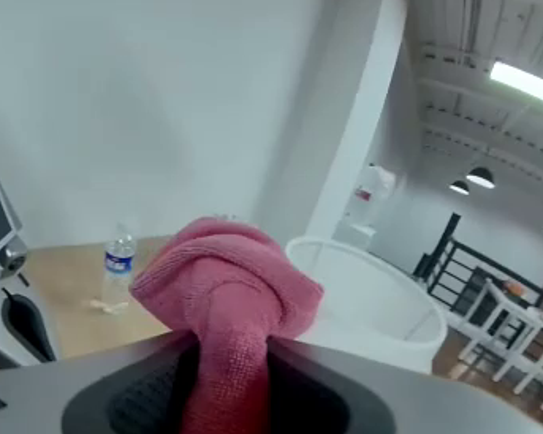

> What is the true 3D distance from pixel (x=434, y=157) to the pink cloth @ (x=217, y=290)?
Close to 657.2 centimeters.
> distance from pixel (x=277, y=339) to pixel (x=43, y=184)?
Roughly 72.5 centimeters.
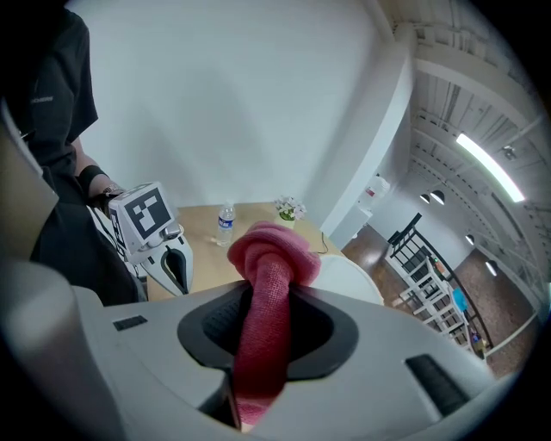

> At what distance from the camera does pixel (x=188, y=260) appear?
About 21.2 centimeters from the camera.
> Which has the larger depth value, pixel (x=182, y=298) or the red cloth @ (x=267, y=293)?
The more distant is the red cloth @ (x=267, y=293).
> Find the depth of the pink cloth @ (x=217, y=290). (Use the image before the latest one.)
Estimated at 9.9 centimeters.
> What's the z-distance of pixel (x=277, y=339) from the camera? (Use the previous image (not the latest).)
Approximately 9.6 centimeters.
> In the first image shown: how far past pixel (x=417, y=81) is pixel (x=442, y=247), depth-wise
77.2 centimeters more distance.
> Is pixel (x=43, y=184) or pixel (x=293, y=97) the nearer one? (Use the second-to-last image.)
Pixel (x=43, y=184) is nearer.
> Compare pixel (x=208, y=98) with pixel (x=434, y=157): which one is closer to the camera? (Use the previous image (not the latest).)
Going with pixel (x=208, y=98).
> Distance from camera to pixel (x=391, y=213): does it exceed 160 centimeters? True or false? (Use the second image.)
true
